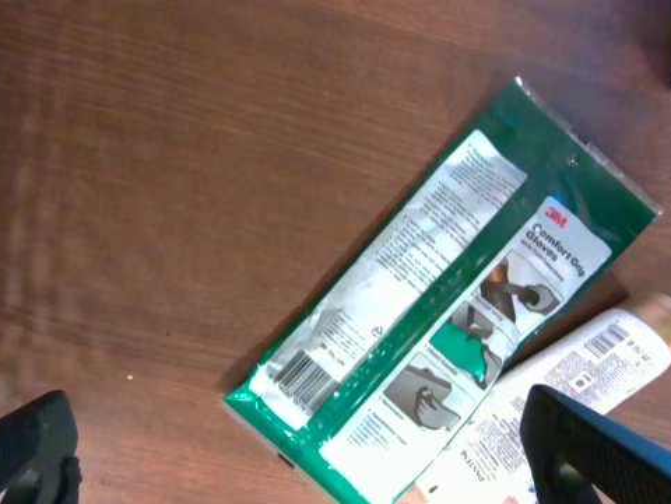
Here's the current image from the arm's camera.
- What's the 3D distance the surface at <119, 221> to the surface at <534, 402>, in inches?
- 11.6 inches
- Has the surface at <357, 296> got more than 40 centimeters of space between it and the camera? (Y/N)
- N
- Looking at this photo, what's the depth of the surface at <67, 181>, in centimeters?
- 30.4 centimeters
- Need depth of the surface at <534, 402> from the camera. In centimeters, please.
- 9.5 centimeters
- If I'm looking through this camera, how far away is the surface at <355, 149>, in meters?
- 0.328 meters
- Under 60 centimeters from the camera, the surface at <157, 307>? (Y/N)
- Y
